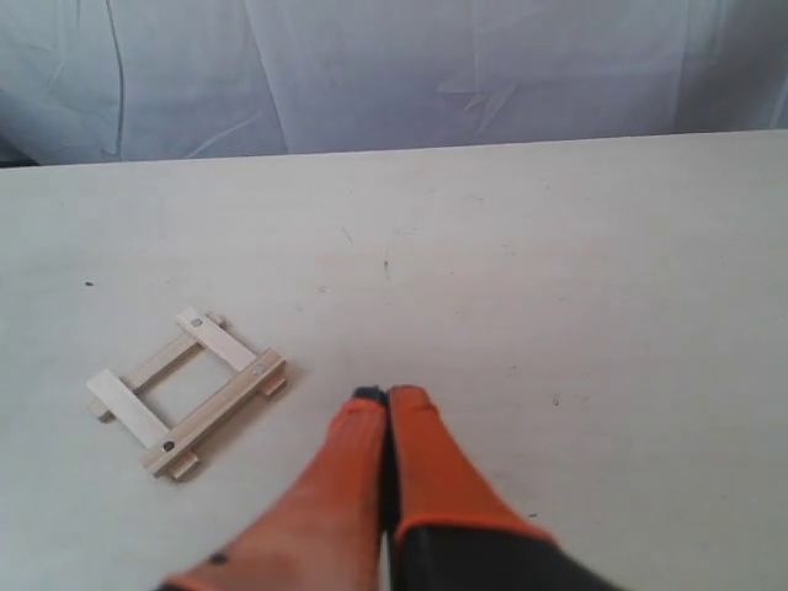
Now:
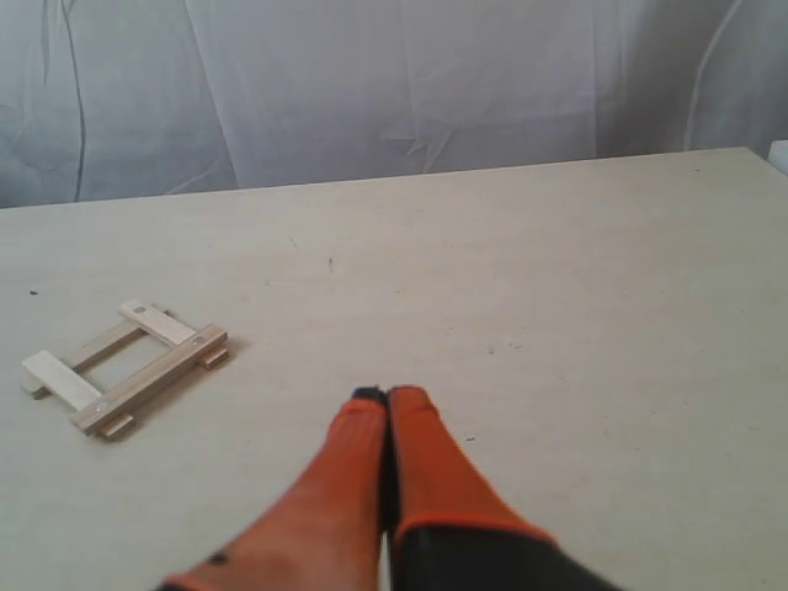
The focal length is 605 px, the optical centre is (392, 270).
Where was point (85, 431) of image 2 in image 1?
[155, 474]
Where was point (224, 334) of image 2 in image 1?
[283, 361]
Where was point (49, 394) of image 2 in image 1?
[115, 419]
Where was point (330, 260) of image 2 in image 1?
[386, 262]
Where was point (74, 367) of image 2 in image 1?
[136, 390]
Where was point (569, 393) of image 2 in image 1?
[638, 464]
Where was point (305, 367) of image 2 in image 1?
hidden
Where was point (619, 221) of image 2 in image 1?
[701, 229]
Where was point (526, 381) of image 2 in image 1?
[593, 444]
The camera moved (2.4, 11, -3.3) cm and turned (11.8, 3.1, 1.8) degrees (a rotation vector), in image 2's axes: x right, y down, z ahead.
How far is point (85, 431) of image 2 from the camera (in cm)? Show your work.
Same point in image 1: (155, 474)
Lens distortion: small
Corrected for the turn = (155, 474) rotated by (-11.8, -3.1, -1.8) degrees = (99, 642)
Disparity in y = 642 − 431 = 211 px
Pixels from centre = 642 − 270 = 372 px
Depth = (focal length × move down − pixels from centre × move ahead) ÷ disparity = (605 × 11 − 372 × (-3.3)) ÷ 211 = (6655 − (-1227.6)) ÷ 211 = 7882.6 ÷ 211 = 37.4 cm
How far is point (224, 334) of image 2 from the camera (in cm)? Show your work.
Same point in image 1: (283, 361)
Lens distortion: small
Corrected for the turn = (283, 361) rotated by (-11.8, -3.1, -1.8) degrees = (247, 501)
Disparity in y = 501 − 334 = 167 px
Pixels from centre = 501 − 270 = 231 px
Depth = (focal length × move down − pixels from centre × move ahead) ÷ disparity = (605 × 11 − 231 × (-3.3)) ÷ 167 = (6655 − (-762.3)) ÷ 167 = 7417.3 ÷ 167 = 44.4 cm
